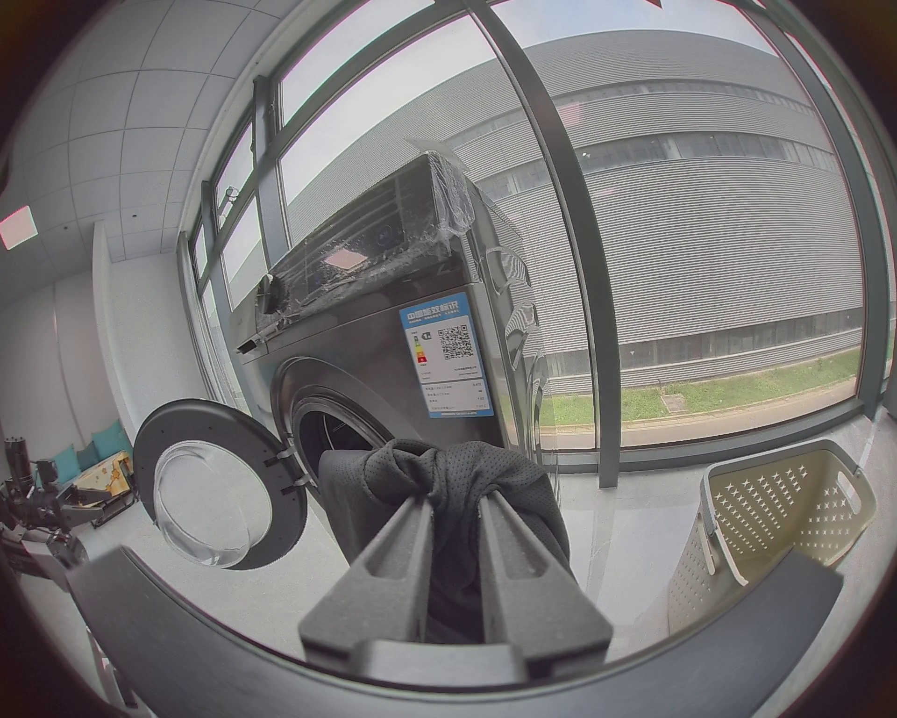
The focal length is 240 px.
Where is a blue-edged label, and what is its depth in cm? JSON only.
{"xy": [440, 333], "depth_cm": 20.6}
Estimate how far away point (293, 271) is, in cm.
27.2
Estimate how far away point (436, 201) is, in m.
0.17
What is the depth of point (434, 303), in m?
0.20
